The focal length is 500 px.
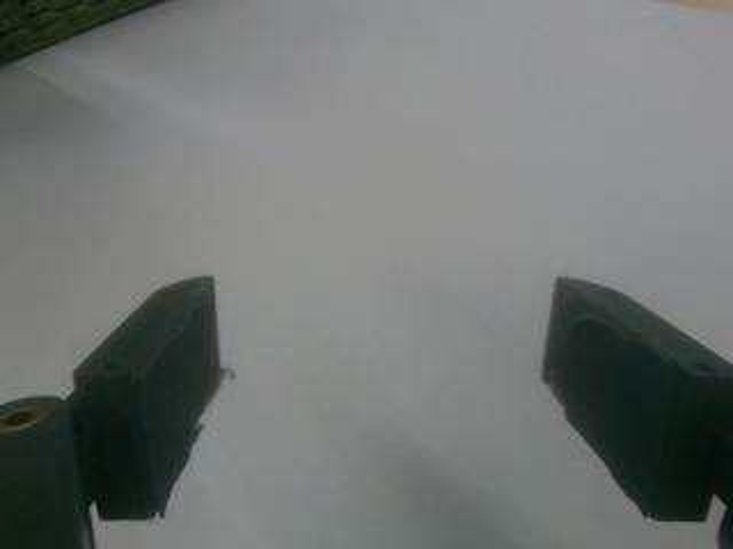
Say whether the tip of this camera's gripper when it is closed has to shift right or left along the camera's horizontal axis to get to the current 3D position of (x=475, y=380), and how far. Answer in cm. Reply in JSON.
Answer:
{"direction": "right", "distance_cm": 3.2}

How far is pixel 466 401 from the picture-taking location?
6.21 inches

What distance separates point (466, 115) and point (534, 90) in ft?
0.152

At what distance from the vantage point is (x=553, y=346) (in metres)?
0.097

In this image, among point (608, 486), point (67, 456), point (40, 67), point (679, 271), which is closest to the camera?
point (67, 456)

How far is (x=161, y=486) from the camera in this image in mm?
70

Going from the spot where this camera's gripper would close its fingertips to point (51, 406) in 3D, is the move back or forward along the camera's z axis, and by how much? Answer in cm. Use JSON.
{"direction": "back", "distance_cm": 5.0}

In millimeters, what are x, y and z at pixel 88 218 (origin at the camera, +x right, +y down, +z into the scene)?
(-132, -27, 227)

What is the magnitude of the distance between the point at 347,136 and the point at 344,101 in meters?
0.036

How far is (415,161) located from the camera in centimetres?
24.3

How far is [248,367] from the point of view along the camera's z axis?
0.169 meters

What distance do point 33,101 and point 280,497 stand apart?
311 millimetres

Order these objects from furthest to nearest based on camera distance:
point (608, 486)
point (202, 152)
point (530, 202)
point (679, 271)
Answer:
point (202, 152), point (530, 202), point (679, 271), point (608, 486)

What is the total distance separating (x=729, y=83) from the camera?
275mm

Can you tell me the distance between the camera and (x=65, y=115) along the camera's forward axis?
0.294 meters

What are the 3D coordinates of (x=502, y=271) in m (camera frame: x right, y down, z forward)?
(0.052, -0.001, 0.193)

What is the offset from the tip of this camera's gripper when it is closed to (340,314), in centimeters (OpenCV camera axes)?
(-1.2, 0.8, 7.1)

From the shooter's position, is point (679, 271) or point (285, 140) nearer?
point (679, 271)

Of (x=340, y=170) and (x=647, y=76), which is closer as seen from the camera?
(x=340, y=170)

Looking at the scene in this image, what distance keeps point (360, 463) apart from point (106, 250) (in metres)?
0.146

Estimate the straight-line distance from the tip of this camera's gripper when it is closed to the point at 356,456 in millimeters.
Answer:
59

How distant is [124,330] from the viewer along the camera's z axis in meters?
0.076

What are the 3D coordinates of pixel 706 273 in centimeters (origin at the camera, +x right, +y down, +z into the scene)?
(12.4, 0.0, 18.8)

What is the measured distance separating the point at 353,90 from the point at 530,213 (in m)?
0.137

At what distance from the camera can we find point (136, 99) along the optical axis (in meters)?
0.302

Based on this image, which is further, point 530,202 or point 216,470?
point 530,202

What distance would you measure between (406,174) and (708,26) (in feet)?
0.782
